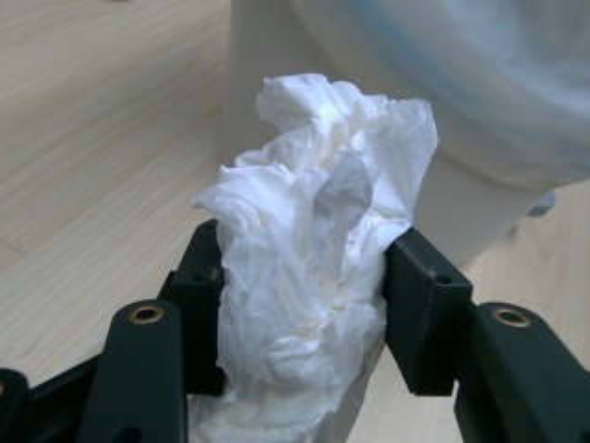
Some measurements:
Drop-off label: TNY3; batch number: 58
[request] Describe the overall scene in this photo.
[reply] A black two-jawed gripper holds a wad of crumpled white, tissue-like material above a pale wood-look surface. Behind it stands a whitish bin-like container with what looks like a translucent plastic liner draped over its rim.
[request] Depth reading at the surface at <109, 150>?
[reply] 9.7 inches
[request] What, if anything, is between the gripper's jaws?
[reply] A crumpled white tissue
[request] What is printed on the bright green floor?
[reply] The floor isn't green; it's pale wood-look.
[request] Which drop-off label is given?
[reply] The drop-off label is TNY3.
